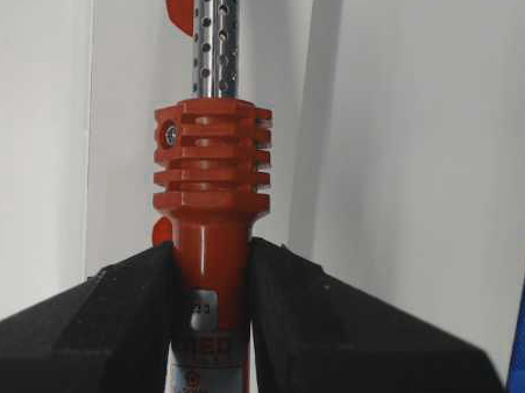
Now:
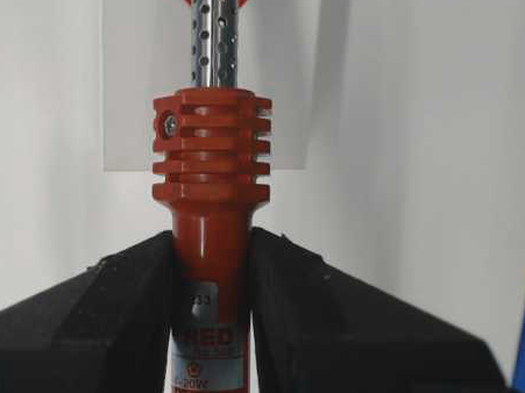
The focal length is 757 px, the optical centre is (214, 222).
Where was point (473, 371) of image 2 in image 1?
on the gripper
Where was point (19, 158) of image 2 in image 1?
out of view
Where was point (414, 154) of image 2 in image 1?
hidden
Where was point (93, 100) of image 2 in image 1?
hidden
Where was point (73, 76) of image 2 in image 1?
[54, 279]
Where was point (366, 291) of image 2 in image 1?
on the gripper
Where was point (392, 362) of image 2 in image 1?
on the gripper
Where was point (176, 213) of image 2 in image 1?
moved
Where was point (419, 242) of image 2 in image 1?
out of view
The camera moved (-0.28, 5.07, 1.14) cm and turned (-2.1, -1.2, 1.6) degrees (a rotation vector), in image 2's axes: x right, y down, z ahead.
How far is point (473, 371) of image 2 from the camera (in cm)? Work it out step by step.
In image 1: it moves with the camera, so can't triangulate
Estimated depth ≈ 8.0 cm
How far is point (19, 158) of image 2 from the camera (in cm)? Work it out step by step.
In image 1: out of view, so can't triangulate
Estimated depth ≈ 21.6 cm
